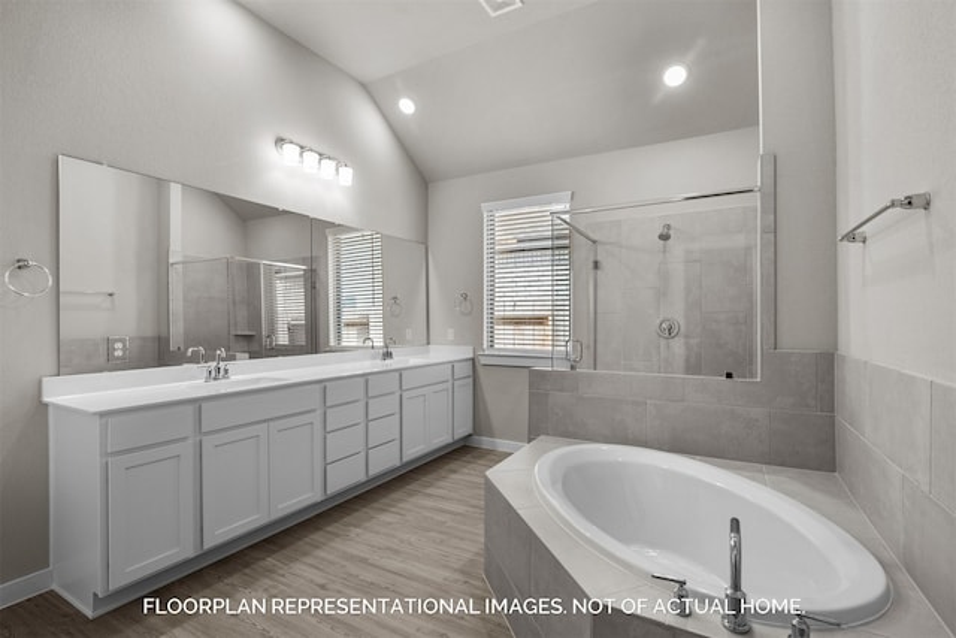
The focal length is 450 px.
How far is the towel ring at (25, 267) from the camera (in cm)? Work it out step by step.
Opposite edges: (3, 278), (53, 278)
Real span ≈ 21.7 cm
Apparent span = 53 - 3 = 50 px
Distance = focal length × real span / apparent span = 450 × 21.7 / 50 = 195.3 cm
